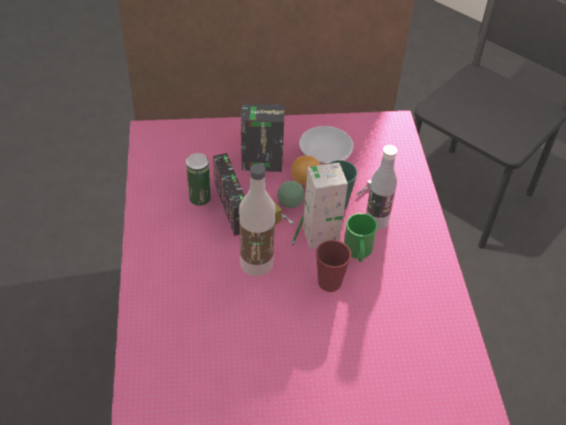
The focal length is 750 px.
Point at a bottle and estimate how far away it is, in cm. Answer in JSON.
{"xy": [383, 189], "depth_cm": 169.4}
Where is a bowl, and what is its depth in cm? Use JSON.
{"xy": [326, 144], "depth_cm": 198.3}
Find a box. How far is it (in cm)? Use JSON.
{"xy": [324, 204], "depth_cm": 164.0}
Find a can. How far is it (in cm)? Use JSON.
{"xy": [198, 179], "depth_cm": 175.3}
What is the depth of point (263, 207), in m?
1.54
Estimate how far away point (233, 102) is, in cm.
224.0
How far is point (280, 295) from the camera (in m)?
1.66
